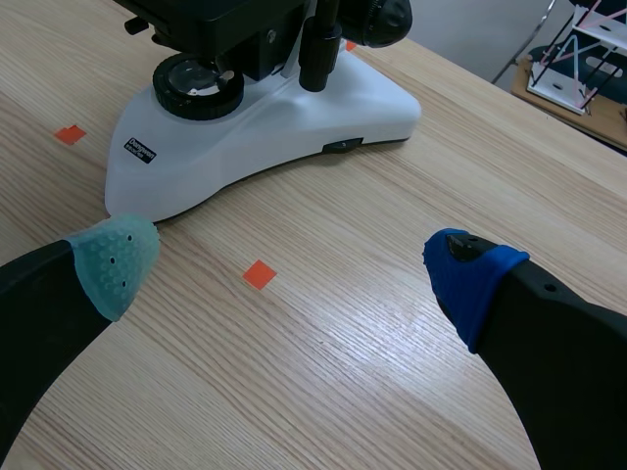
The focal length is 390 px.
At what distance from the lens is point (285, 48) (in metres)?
0.282

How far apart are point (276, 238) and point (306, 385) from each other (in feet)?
0.390

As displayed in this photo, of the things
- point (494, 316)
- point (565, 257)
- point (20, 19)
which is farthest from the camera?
point (20, 19)

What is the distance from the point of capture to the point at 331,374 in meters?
0.274

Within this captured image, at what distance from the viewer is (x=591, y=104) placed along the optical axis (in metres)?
1.030

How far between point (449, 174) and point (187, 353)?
0.975ft

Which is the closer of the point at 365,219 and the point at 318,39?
the point at 318,39

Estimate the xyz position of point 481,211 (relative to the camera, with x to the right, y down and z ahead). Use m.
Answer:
(0.160, -0.022, 0.378)

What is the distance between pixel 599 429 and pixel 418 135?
1.259ft

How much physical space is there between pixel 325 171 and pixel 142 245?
0.895ft

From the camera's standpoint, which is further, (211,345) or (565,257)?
(565,257)

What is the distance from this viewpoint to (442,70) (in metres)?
0.484

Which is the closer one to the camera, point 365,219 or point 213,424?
point 213,424

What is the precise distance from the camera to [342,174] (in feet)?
1.213

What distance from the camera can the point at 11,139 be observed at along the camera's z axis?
1.064ft

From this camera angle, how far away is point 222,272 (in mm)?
298

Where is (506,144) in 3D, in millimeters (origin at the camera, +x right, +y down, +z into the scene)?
(213, -101, 435)

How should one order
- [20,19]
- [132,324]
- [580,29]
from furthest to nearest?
[580,29] → [20,19] → [132,324]

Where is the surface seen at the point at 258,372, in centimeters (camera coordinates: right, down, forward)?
(-4.3, 9.7, 26.6)

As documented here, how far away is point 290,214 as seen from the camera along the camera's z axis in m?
0.336

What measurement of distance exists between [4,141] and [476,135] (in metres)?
0.461

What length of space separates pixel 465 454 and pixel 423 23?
55.99 inches

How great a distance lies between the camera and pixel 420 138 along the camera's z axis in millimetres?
414
